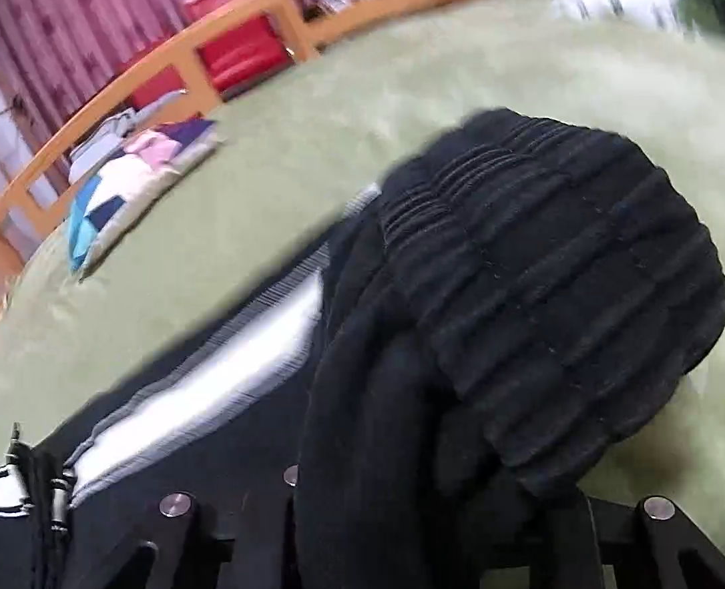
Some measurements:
What's the depth to the point at <588, 433> (cm)? Round it.
Roughly 6 cm.
What's the depth to the point at <564, 298> (cm)? Round it.
Roughly 7 cm.
What's the depth to the point at <625, 249> (cm)? Round it.
Roughly 7 cm.
What's the depth to the point at <599, 359> (cm)? Round it.
Roughly 6 cm.
